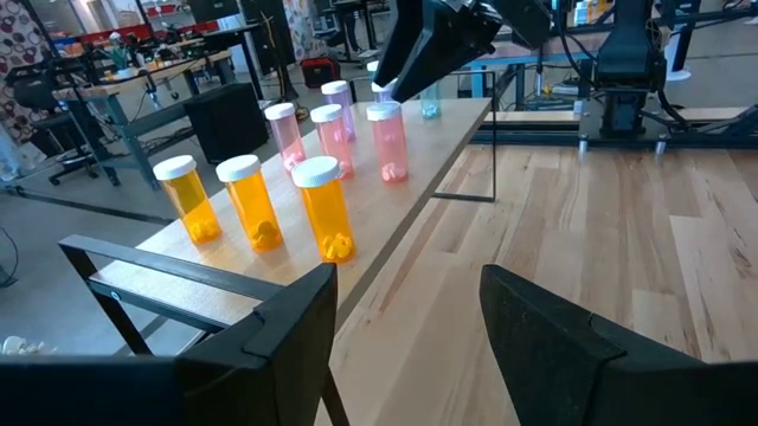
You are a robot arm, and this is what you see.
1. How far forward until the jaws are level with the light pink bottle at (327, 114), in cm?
23.9 cm
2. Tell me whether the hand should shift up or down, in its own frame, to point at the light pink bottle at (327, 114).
Up
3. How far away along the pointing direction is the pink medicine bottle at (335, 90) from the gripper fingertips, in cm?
32.6 cm
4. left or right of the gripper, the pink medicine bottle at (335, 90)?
Left
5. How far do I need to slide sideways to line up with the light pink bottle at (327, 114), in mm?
Left by 57 mm
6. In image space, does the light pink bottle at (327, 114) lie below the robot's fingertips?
No
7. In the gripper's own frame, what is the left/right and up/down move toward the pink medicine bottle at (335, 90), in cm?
Left by 5.9 cm, up by 4.2 cm
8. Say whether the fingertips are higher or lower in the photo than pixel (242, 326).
Higher
